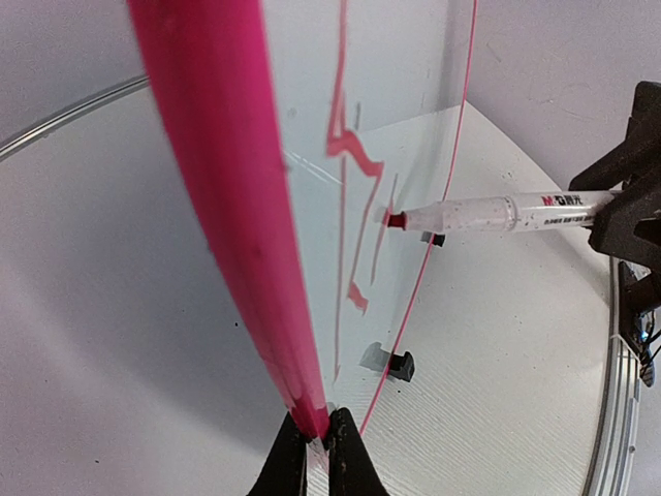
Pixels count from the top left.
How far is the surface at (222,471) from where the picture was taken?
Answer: around 19.5 cm
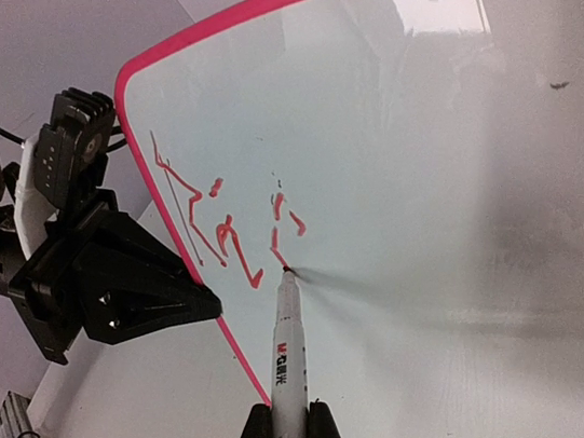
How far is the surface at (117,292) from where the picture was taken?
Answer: around 18.8 cm
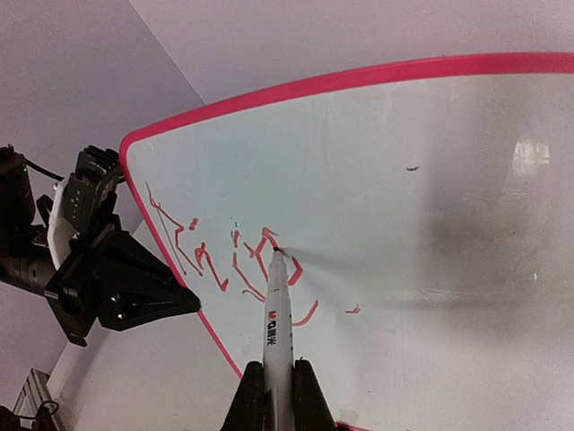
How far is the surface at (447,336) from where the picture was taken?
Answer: around 13.6 cm
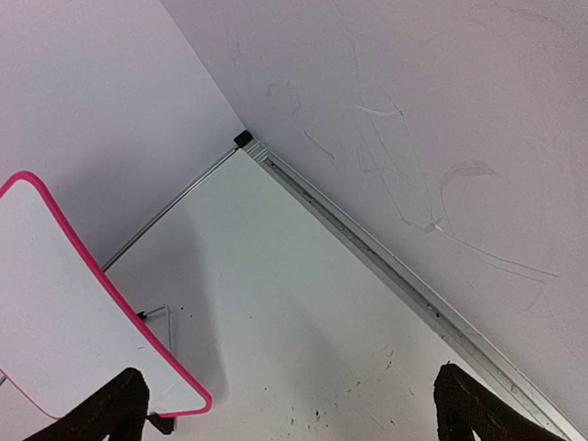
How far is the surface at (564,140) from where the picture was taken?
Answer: around 8.6 cm
